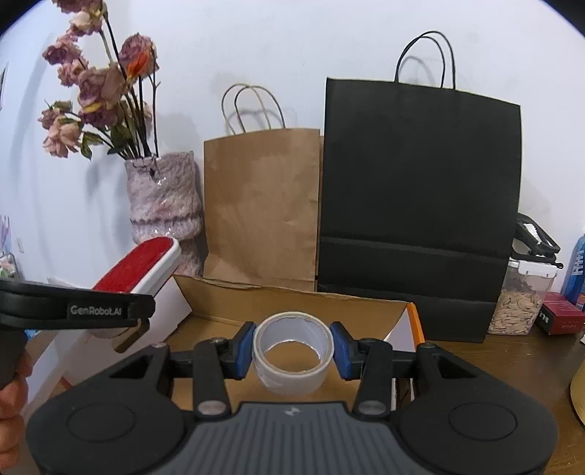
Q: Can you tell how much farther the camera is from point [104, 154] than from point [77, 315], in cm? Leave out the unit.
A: 40.8
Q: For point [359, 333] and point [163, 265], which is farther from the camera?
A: point [359, 333]
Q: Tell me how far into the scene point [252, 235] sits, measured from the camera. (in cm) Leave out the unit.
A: 40.2
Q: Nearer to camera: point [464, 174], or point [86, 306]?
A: point [86, 306]
